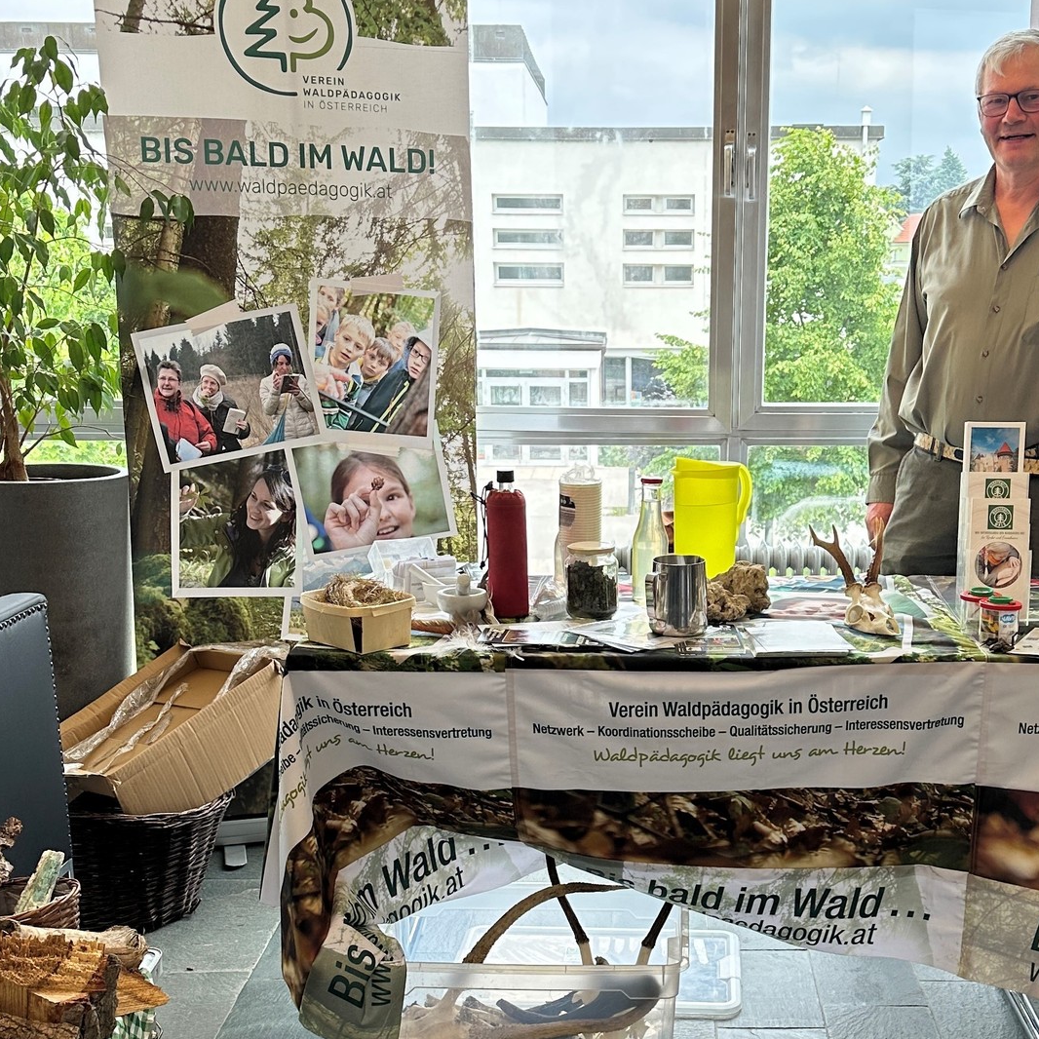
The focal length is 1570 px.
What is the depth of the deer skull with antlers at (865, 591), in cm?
261.1
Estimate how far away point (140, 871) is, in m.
3.39
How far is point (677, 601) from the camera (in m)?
2.48
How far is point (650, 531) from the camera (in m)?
2.70
